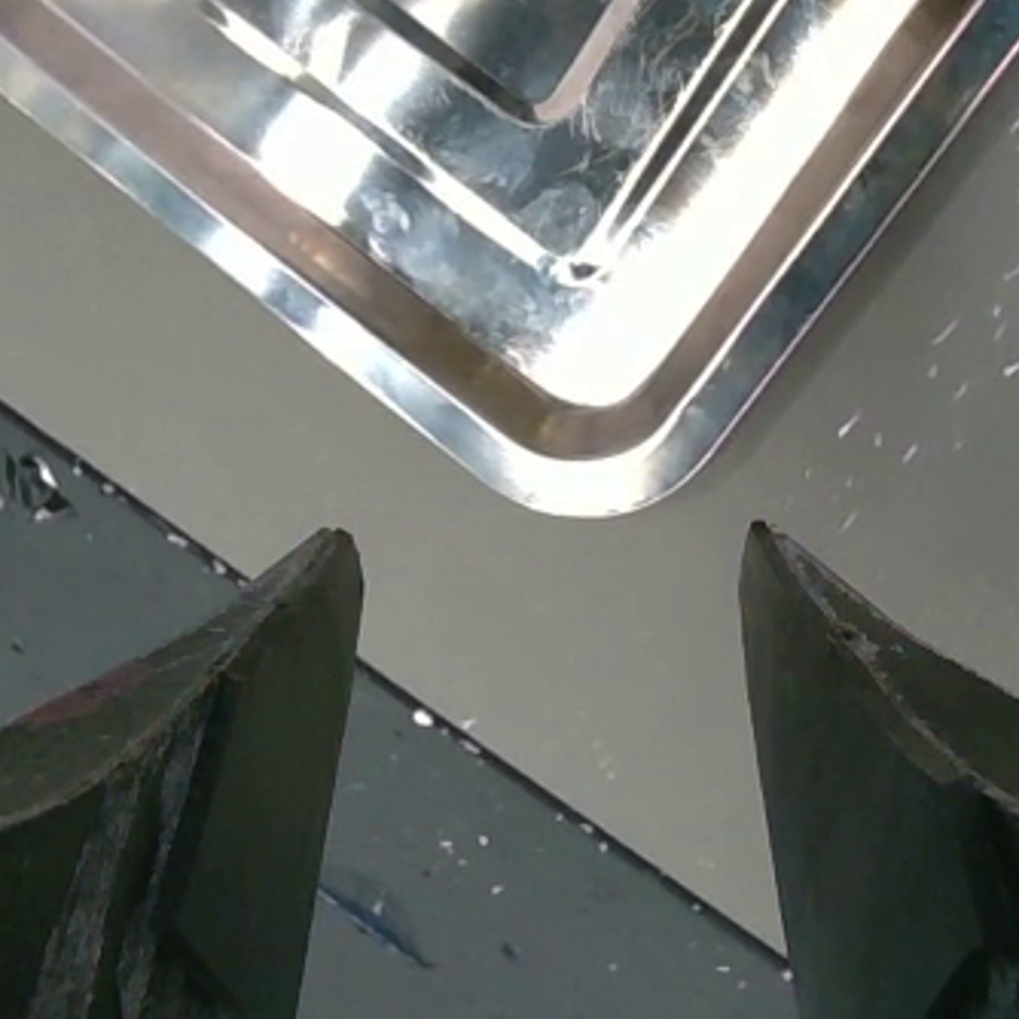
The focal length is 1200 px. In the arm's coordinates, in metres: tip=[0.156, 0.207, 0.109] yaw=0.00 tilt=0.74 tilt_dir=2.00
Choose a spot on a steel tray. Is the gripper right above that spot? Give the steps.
Steel tray: at (550, 138)
Going straight down, the gripper lands at: (718, 409)
Offset right in the image ≈ -0.038 m
Offset up in the image ≈ 0.051 m
Image right, in the arm's axes = (cos(yaw), sin(yaw)) = (cos(0.00), sin(0.00)) = (1.000, 0.000)
Image up, in the arm's axes = (-sin(yaw), cos(yaw)) = (0.000, 1.000)
Move = offset right × image right + offset up × image up = -0.038 × (1.000, 0.000) + 0.051 × (0.000, 1.000) = (-0.038, 0.051) m
Target = tip + move = (0.156, 0.207) + (-0.038, 0.051) = (0.118, 0.258) m
Distance to move = √((-0.038)² + 0.051²) = 0.064 m
Lined up (within 0.02 m)? 0.064 ≥ 0.02, so no
